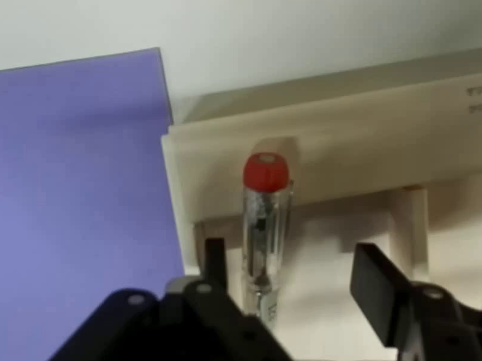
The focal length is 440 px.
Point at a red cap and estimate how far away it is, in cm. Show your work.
Position in the image: (266, 171)
Edge pixels: (243, 172), (288, 172)
Size in the image = 288 − 243 = 45 px
Real size ≈ 1.5 cm
Distance = focal length × real size / size in the image = 440 × 1.5 / 45 = 14.7 cm
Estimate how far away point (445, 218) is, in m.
0.187
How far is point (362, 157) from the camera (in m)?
0.156
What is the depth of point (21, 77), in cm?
17.6
